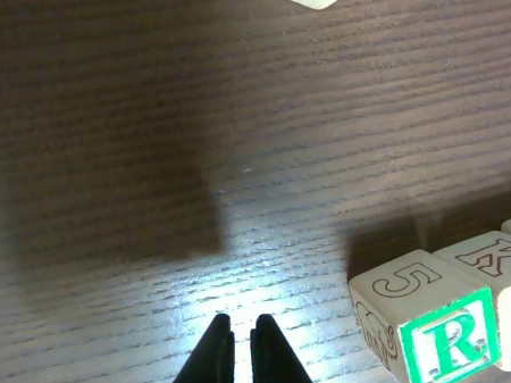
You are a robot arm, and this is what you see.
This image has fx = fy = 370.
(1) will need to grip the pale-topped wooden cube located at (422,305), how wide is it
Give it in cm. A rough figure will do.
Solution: 4
